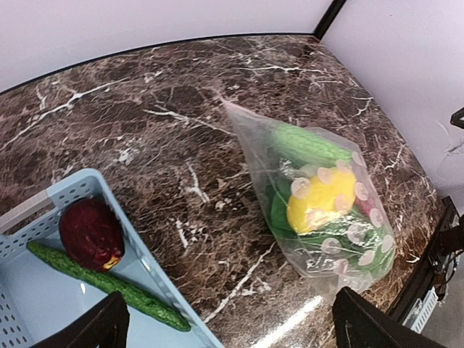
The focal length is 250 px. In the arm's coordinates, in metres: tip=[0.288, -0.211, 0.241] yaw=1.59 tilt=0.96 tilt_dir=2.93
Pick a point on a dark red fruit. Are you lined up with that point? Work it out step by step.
Dark red fruit: pixel (90, 230)
Spot straight below the gripper: (185, 302)
Offset right in the picture ~ -0.103 m
Offset up in the picture ~ 0.065 m
Picture right, in the arm's axes = (cos(yaw), sin(yaw)) = (cos(1.59), sin(1.59)) = (-0.019, 1.000)
Picture up, in the arm's axes = (-sin(yaw), cos(yaw)) = (-1.000, -0.019)
Move = offset right * picture right + offset up * picture up = -0.103 * (-0.019, 1.000) + 0.065 * (-1.000, -0.019) = (-0.063, -0.104) m
Goal = tip + move = (0.288, -0.211) + (-0.063, -0.104) = (0.225, -0.315) m
Distance to move = sqrt((-0.063)**2 + (-0.104)**2) = 0.122 m
Lined up (within 0.02 m)? 0.122 >= 0.02, so no
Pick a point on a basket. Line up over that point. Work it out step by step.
Basket: pixel (42, 300)
Spot straight below the gripper: (185, 302)
Offset right in the picture ~ -0.177 m
Offset up in the picture ~ -0.024 m
Picture right, in the arm's axes = (cos(yaw), sin(yaw)) = (cos(1.59), sin(1.59)) = (-0.019, 1.000)
Picture up, in the arm's axes = (-sin(yaw), cos(yaw)) = (-1.000, -0.019)
Move = offset right * picture right + offset up * picture up = -0.177 * (-0.019, 1.000) + (-0.024) * (-1.000, -0.019) = (0.027, -0.177) m
Goal = tip + move = (0.288, -0.211) + (0.027, -0.177) = (0.315, -0.388) m
Distance to move = sqrt(0.027**2 + (-0.177)**2) = 0.179 m
Lined up to begin with (within 0.02 m)? 0.179 >= 0.02, so no
